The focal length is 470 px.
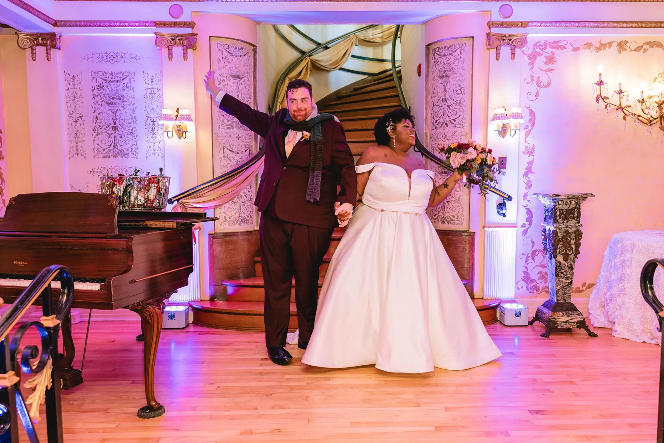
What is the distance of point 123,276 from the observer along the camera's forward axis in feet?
7.47

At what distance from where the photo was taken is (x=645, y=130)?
463 centimetres

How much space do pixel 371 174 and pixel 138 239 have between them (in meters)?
1.64

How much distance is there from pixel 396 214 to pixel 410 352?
93cm

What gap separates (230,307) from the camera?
13.8 feet

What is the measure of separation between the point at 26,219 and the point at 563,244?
157 inches

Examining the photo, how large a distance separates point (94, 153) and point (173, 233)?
7.89 ft

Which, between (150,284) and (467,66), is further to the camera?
(467,66)

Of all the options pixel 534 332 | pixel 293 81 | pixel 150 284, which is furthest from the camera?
pixel 534 332

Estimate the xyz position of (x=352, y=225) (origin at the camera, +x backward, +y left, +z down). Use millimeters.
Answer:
(-3381, -150, 30)

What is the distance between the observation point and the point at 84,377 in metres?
3.11

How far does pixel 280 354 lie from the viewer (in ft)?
10.8

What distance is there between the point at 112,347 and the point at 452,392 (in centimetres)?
263

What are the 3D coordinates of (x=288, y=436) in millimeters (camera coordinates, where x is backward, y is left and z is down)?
(-2309, 212, 1051)

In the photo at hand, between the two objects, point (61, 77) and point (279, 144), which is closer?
point (279, 144)

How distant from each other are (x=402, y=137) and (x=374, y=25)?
5022mm

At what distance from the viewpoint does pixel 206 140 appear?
4492mm

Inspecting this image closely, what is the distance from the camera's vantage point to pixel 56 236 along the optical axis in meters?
2.41

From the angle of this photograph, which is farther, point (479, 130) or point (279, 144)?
point (479, 130)

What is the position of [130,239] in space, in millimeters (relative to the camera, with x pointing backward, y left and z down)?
(-2301, 986, 87)

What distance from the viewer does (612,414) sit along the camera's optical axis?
2533 mm

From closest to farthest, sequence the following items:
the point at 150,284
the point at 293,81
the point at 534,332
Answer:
the point at 150,284, the point at 293,81, the point at 534,332

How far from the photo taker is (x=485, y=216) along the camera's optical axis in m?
4.58
